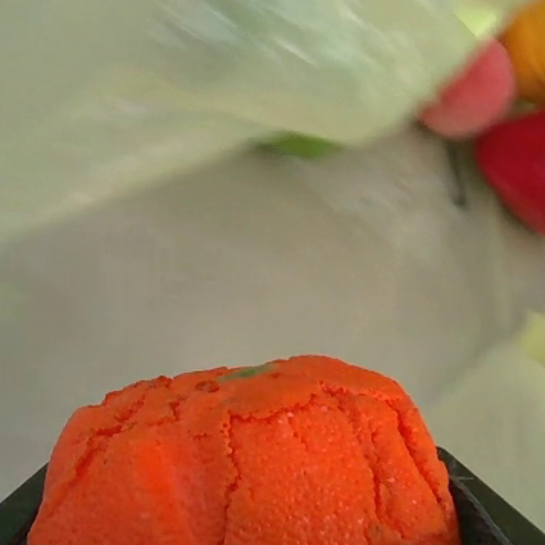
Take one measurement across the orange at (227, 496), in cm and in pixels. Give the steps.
True size ≈ 4.9 cm
Edges: (43, 496), (451, 496)
Size in the image = 451 − 43 = 408 px
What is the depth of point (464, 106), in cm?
25.2
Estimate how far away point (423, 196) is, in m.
0.261
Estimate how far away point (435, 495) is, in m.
0.071
